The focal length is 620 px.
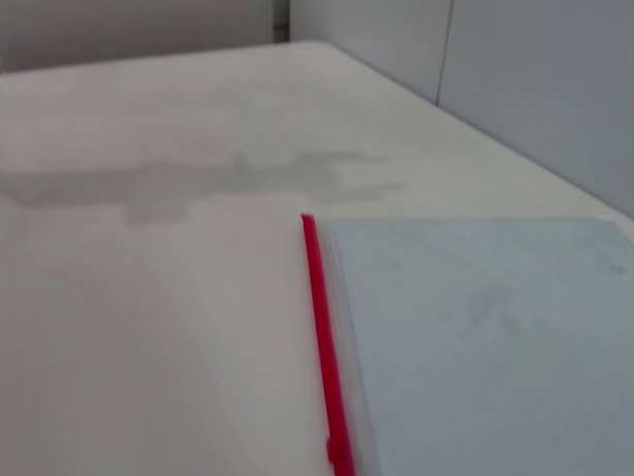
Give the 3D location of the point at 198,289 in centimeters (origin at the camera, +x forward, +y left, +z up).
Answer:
(38.0, 7.2, -3.1)

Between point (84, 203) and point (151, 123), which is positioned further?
point (151, 123)

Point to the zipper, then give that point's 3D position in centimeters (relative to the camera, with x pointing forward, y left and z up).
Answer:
(323, 334), at (34.6, -0.4, -5.4)

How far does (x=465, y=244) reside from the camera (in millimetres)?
429

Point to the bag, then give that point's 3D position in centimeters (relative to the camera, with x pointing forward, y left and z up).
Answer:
(489, 344), at (34.4, -9.5, -5.9)

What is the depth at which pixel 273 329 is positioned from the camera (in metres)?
0.35

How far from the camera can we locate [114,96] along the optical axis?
649mm

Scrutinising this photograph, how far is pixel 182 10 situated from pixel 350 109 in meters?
0.35

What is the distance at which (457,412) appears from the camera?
30.2cm

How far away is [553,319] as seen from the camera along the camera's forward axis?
36.3cm

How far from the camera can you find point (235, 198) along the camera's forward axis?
1.562 ft

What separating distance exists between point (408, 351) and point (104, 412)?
157mm

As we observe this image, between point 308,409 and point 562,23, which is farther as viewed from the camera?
point 562,23

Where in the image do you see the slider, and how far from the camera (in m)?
(337,450), 0.282 m

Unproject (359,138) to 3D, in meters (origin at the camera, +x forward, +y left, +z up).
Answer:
(0.576, -0.040, 0.092)

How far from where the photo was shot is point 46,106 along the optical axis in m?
0.62

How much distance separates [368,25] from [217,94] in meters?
0.21

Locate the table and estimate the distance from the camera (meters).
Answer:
(140, 334), 0.345 meters

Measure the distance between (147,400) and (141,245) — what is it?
0.14m

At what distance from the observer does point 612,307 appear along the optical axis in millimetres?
374

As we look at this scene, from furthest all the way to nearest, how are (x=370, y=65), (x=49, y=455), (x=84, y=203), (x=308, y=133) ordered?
1. (x=370, y=65)
2. (x=308, y=133)
3. (x=84, y=203)
4. (x=49, y=455)
